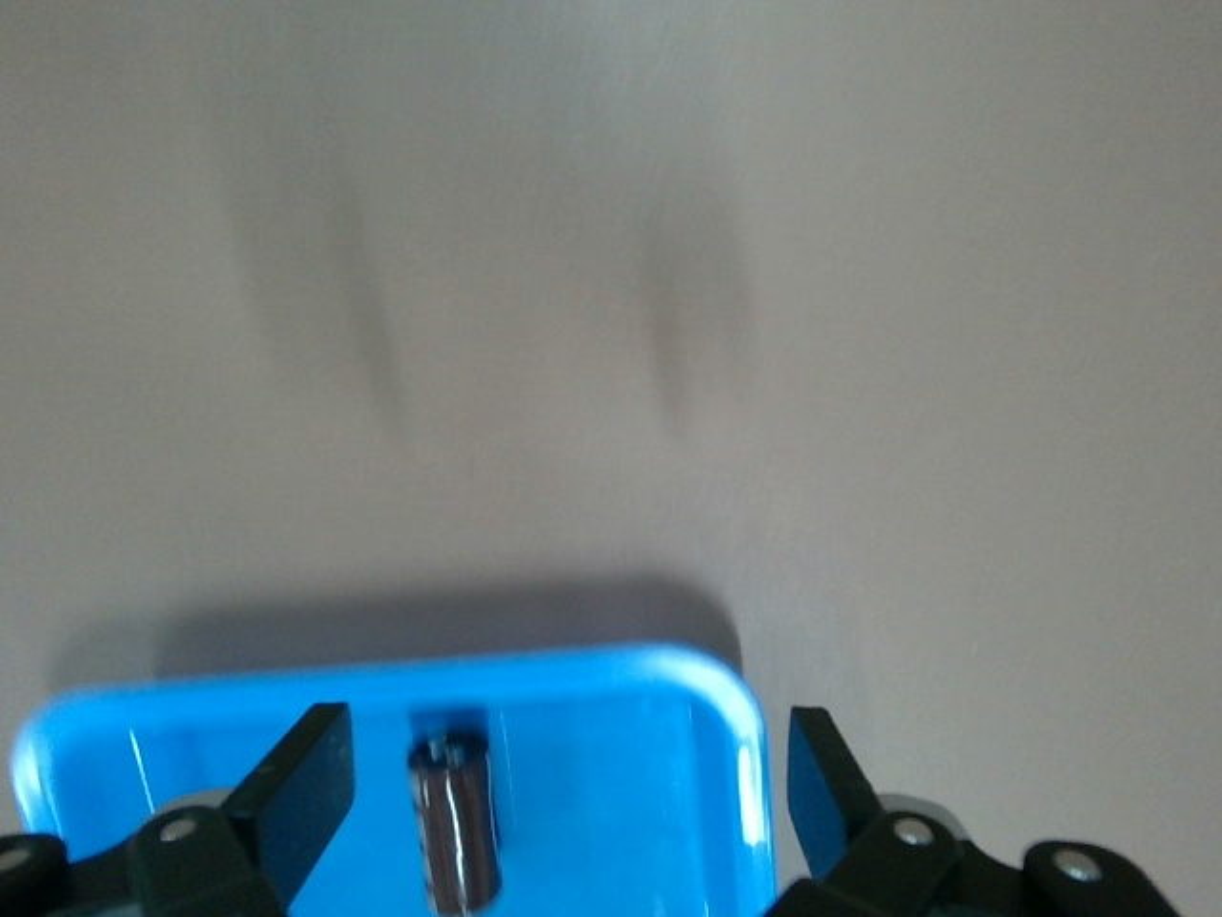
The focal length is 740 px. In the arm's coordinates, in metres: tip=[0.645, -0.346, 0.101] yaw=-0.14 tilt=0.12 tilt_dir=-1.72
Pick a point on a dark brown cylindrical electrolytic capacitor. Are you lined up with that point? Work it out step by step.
Dark brown cylindrical electrolytic capacitor: at (447, 765)
Spot straight below the gripper: (588, 577)
Gap right in the picture ≈ -0.050 m
Gap up in the picture ≈ -0.060 m
Picture right, in the arm's axes = (cos(yaw), sin(yaw)) = (cos(-0.14), sin(-0.14)) = (0.990, -0.140)
Picture up, in the arm's axes = (-sin(yaw), cos(yaw)) = (0.140, 0.990)
Move = gap right × picture right + gap up × picture up = -0.050 × (0.990, -0.140) + (-0.060) × (0.140, 0.990) = (-0.058, -0.052) m
New position = tip + move = (0.645, -0.346) + (-0.058, -0.052) = (0.587, -0.398) m
Length of the move = √((-0.058)² + (-0.052)²) = 0.078 m
Lined up (within 0.02 m)? 0.078 ≥ 0.02, so no
